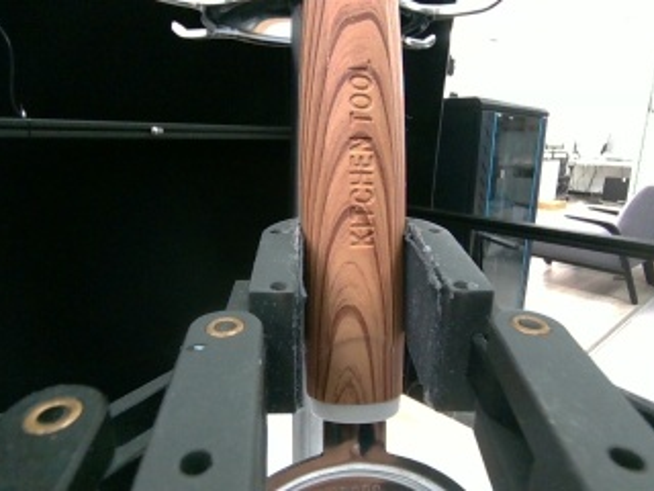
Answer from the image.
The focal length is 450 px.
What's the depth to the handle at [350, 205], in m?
approximately 0.095 m
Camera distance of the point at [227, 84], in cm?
approximately 120.7 cm
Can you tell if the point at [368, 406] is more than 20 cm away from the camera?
no
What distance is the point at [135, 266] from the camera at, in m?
approximately 1.151 m
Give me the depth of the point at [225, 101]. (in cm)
approximately 121.4 cm
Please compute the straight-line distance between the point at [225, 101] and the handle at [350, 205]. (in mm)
approximately 1217 mm
